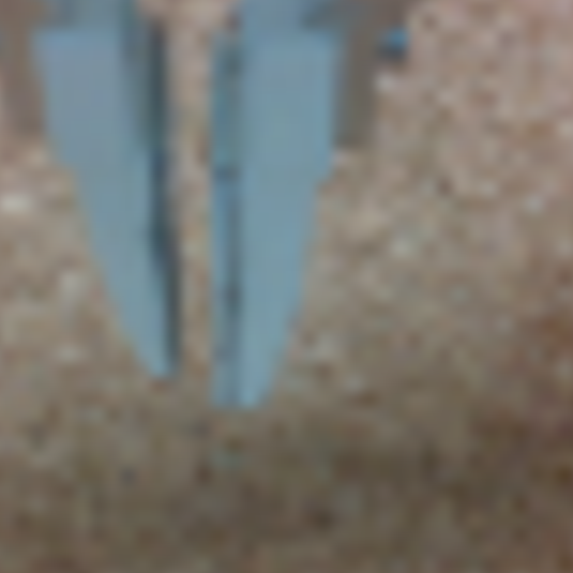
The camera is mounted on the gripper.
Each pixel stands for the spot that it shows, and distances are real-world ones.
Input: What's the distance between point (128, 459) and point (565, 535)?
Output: 6.1 cm
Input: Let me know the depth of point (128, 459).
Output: 22.1 cm
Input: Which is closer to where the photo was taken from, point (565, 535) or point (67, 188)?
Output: Point (565, 535)
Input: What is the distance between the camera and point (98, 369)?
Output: 23.1 cm
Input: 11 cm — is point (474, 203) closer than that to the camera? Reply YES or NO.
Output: NO
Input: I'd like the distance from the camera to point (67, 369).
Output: 23.2 cm
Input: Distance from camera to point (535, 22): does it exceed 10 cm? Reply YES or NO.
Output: YES
